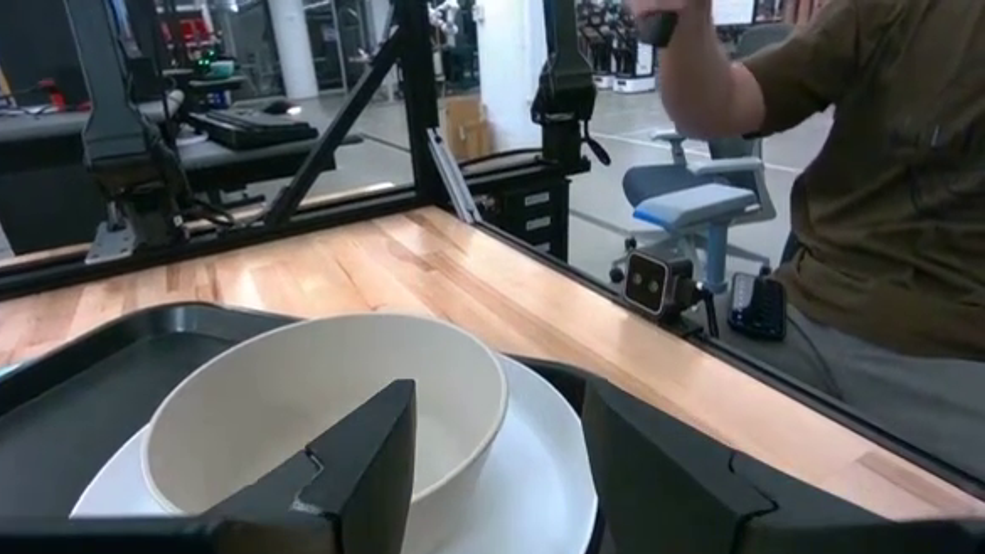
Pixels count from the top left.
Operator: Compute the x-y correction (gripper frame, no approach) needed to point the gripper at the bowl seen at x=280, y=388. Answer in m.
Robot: 0.111 meters to the left, then 0.098 meters down
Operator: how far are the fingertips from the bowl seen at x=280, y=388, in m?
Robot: 0.240 meters
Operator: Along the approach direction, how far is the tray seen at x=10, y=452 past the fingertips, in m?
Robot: 0.216 meters
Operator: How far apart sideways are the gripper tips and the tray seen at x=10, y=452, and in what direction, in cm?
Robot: 31.3 centimeters to the left
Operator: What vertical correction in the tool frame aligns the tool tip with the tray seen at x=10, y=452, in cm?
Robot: 16.4 centimeters down
